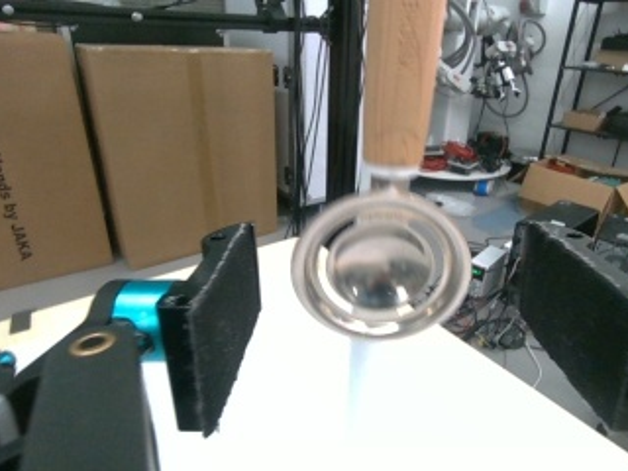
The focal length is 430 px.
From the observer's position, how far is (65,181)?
175.7 cm

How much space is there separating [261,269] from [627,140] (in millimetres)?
2690

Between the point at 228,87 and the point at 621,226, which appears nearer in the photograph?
the point at 621,226

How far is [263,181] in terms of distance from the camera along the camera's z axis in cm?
217.4

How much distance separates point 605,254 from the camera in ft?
4.691

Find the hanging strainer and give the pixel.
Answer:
(381, 265)

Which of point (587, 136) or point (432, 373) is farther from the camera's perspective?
point (587, 136)

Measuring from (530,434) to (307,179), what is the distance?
5.515 ft

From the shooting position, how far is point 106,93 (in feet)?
5.407

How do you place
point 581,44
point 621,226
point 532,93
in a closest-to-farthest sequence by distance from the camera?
point 621,226
point 581,44
point 532,93

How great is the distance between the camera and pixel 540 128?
3016 mm

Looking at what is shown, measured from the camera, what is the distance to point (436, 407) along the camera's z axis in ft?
1.375

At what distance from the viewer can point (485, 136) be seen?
10.284ft

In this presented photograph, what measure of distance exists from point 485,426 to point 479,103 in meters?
3.353

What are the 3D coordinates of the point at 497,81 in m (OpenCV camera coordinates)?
(1.226, -1.029, 2.755)

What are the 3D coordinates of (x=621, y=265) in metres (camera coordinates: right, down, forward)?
(1.091, 0.109, 1.431)

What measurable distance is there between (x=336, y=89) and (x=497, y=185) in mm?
2133

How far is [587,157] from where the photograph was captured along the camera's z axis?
9.115 ft
